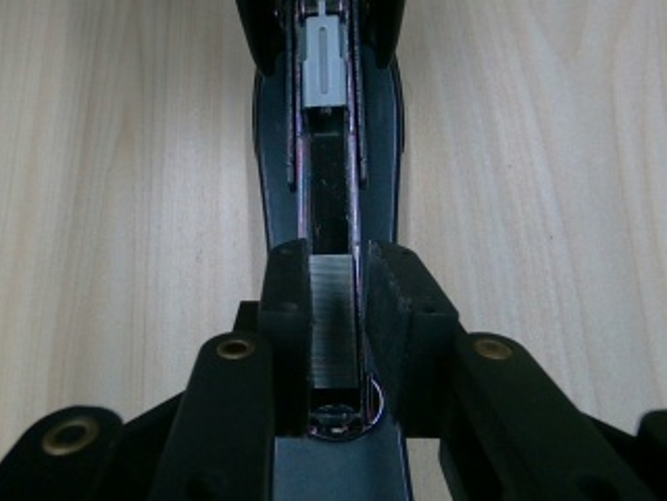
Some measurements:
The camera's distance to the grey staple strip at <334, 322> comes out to 10.5 cm.
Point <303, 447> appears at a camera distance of 13.4 cm.
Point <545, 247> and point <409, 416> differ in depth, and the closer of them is point <409, 416>.
